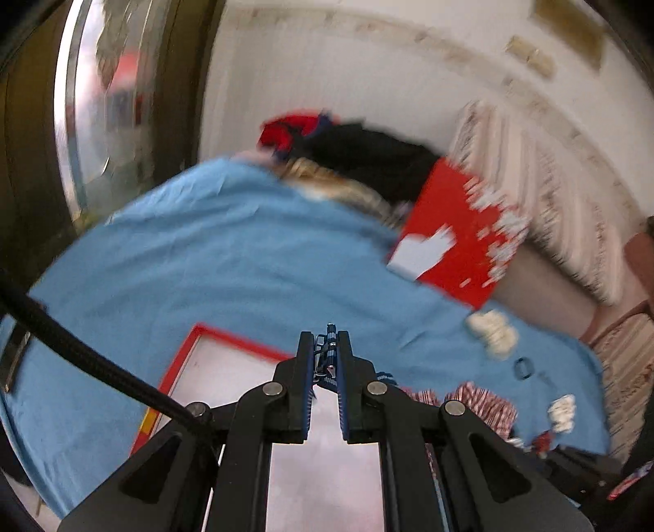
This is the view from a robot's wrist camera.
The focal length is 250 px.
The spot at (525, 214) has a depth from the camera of 38.2 cm.
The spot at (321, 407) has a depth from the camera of 25.1 cm.
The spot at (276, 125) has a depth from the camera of 67.7 cm.
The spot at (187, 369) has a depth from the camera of 23.3 cm.
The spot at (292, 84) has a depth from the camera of 66.8 cm.
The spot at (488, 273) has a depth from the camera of 43.1 cm.
